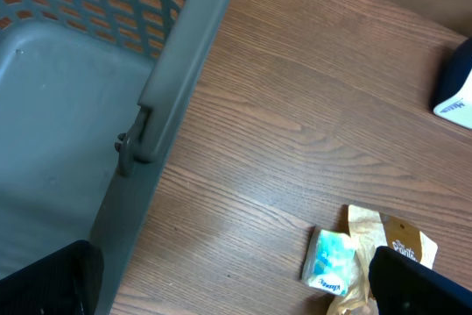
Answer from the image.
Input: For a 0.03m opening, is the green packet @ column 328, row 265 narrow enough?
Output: no
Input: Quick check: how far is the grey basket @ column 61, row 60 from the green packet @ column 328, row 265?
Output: about 0.437m
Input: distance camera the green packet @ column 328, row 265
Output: about 0.349m
